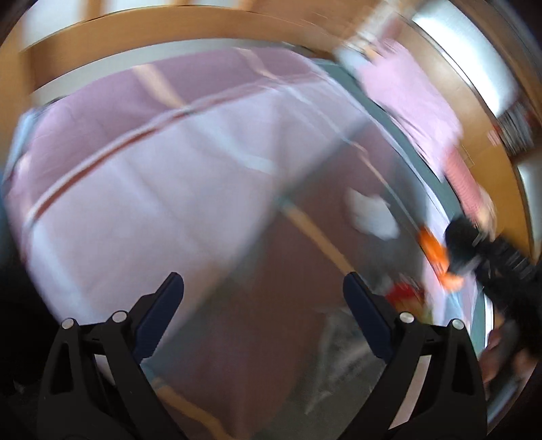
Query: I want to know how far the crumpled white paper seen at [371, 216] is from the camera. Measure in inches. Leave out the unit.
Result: 10.4
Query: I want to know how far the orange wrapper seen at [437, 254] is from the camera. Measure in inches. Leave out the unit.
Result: 11.0
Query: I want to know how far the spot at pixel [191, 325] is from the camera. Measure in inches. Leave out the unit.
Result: 5.1
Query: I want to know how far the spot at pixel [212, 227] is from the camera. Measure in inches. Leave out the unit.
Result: 6.5
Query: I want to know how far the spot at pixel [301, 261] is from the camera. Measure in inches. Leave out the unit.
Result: 7.4
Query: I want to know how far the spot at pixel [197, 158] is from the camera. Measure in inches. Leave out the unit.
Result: 7.3
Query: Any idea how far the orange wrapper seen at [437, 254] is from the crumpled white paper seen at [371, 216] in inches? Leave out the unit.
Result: 7.3
